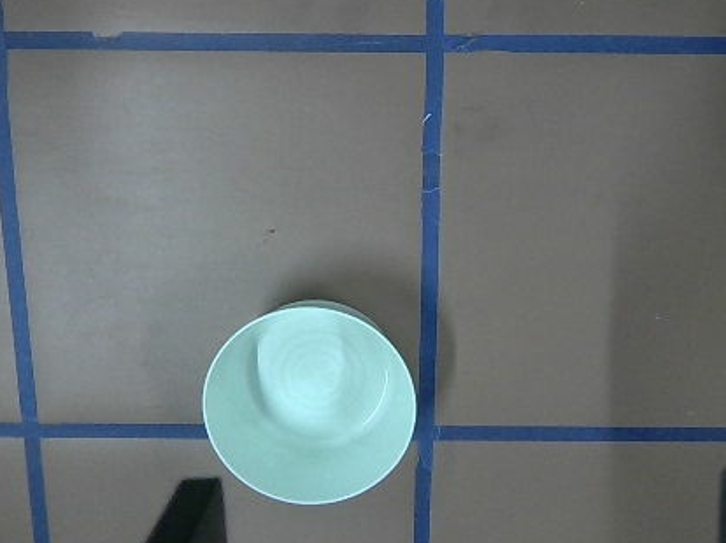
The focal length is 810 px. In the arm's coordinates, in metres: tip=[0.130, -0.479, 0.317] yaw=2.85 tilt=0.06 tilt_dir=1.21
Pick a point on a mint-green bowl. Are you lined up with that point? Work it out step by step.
Mint-green bowl: at (307, 407)
Where the gripper would land: (431, 213)
Error right in the picture ≈ -0.077 m
Error up in the picture ≈ -0.121 m
Picture right, in the arm's axes = (cos(yaw), sin(yaw)) = (cos(2.85), sin(2.85)) = (-0.958, 0.287)
Picture up, in the arm's axes = (-sin(yaw), cos(yaw)) = (-0.287, -0.958)
Move = error right * picture right + error up * picture up = -0.077 * (-0.958, 0.287) + (-0.121) * (-0.287, -0.958) = (0.108, 0.094) m
Goal = tip + move = (0.130, -0.479) + (0.108, 0.094) = (0.238, -0.385) m
Length of the move = sqrt(0.108^2 + 0.094^2) = 0.143 m
Lined up (within 0.02 m)? 0.143 >= 0.02, so no
